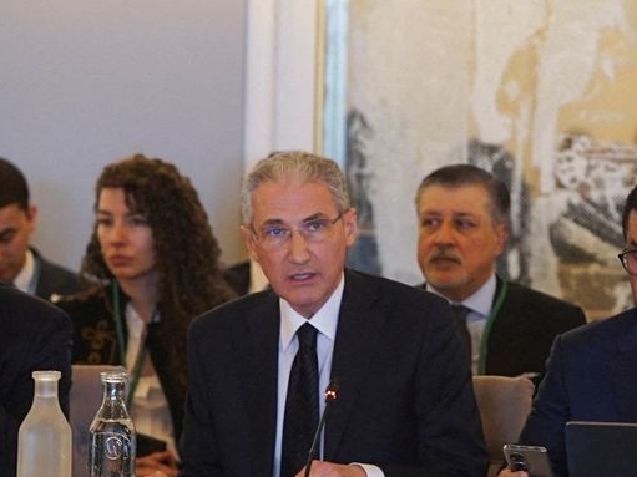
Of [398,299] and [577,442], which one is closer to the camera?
[577,442]

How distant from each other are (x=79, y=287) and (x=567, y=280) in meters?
1.77

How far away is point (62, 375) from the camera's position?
24.8 feet

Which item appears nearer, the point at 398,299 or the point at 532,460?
the point at 532,460

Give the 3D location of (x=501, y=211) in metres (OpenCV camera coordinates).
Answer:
(0.61, -0.09, 10.88)

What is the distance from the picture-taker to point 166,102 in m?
12.0

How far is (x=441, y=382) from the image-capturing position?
724 centimetres

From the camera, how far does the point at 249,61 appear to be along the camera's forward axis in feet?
39.0

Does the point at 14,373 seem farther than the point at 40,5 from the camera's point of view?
No

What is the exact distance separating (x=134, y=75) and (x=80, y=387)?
14.2ft

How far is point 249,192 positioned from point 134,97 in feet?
15.6

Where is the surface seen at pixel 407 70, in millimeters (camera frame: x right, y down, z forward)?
(323, -614, 11883)

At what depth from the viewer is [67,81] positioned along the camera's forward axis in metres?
12.1

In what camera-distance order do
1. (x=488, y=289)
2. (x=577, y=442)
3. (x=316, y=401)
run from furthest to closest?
(x=488, y=289), (x=316, y=401), (x=577, y=442)

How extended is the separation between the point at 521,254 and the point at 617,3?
0.99 meters

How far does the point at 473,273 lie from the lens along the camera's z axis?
10555 mm

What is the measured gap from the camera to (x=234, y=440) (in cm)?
722

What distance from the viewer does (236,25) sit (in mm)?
11958

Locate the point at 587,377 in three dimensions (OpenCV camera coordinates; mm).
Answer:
(594, 308, 7168)

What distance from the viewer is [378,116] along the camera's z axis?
11.9 m

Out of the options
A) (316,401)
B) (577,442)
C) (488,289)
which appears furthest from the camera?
(488,289)

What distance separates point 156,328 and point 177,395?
349mm

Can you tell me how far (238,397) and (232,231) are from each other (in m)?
4.85
